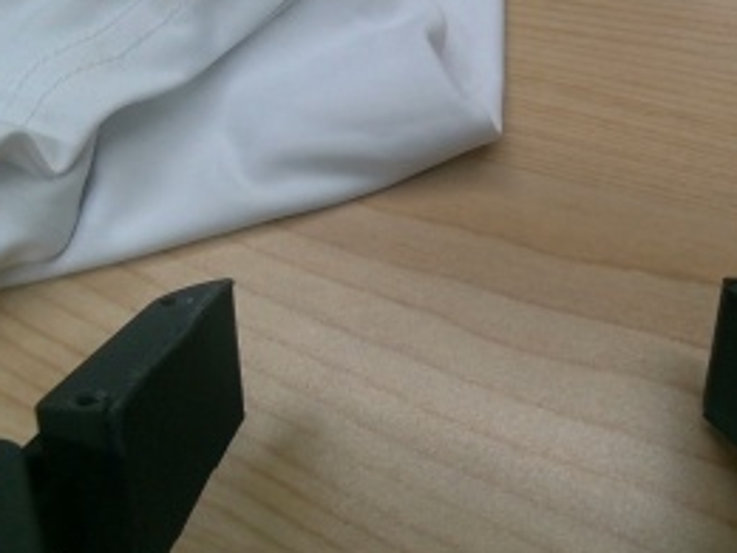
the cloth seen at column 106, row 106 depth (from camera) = 13.4 cm
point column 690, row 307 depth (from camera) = 10.9 cm
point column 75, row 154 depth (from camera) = 13.1 cm
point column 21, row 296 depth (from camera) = 13.9 cm
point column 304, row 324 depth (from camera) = 12.2 cm
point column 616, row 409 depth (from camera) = 10.2 cm
